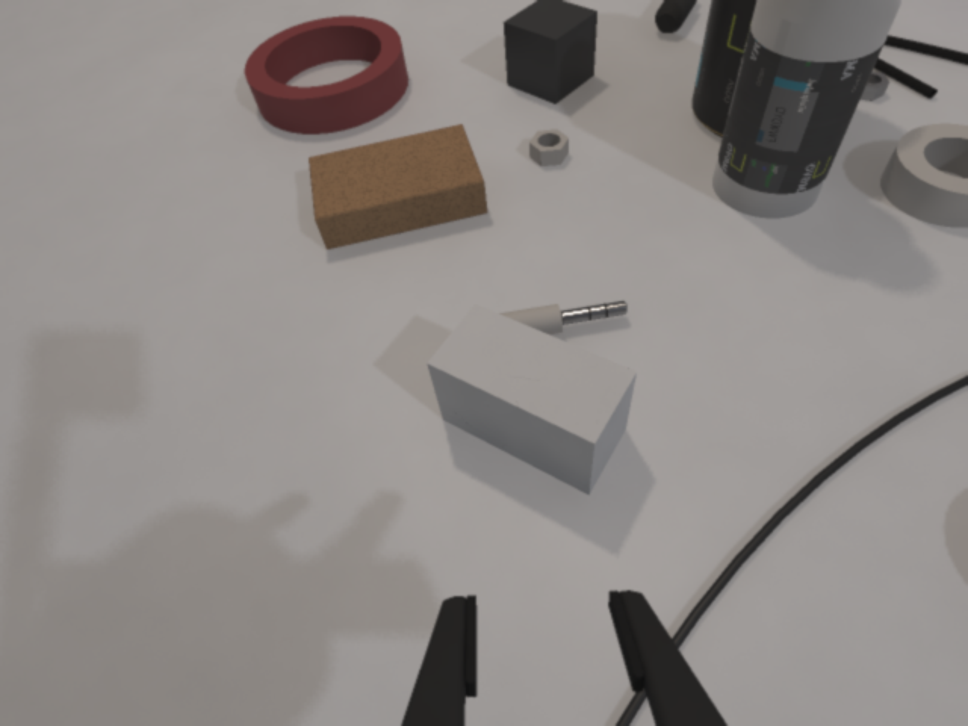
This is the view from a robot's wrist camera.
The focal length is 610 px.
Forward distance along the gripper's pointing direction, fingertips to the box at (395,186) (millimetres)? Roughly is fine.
approx. 225 mm

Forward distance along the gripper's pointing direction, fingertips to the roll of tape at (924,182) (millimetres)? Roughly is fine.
approx. 193 mm

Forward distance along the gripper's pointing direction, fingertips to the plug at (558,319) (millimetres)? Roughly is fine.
approx. 156 mm

